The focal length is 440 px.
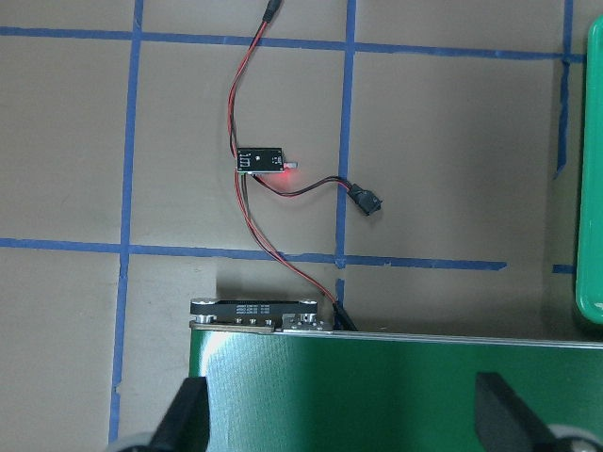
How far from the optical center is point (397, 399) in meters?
0.408

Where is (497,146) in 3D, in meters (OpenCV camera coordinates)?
(0.218, -0.092, 0.491)

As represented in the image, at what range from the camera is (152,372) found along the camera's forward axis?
0.484 m

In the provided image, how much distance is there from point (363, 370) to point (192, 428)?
30.6 cm

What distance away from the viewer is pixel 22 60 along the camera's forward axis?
49.3cm

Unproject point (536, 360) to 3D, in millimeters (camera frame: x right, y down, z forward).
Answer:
(218, 125, 410)

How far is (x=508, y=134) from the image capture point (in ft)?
1.613

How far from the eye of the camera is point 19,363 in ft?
1.590

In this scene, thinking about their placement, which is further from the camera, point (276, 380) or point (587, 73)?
point (587, 73)

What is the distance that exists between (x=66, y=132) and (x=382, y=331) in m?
0.420

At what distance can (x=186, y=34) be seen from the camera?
0.494 m

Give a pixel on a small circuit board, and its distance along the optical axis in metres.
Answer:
(261, 162), 0.472 metres

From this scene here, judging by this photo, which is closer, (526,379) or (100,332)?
(526,379)

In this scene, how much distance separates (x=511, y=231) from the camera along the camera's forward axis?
19.25 inches

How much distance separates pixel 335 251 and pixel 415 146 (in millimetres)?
149

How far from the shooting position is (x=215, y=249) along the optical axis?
0.488 m

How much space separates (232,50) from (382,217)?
0.829 feet

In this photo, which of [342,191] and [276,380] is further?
[342,191]
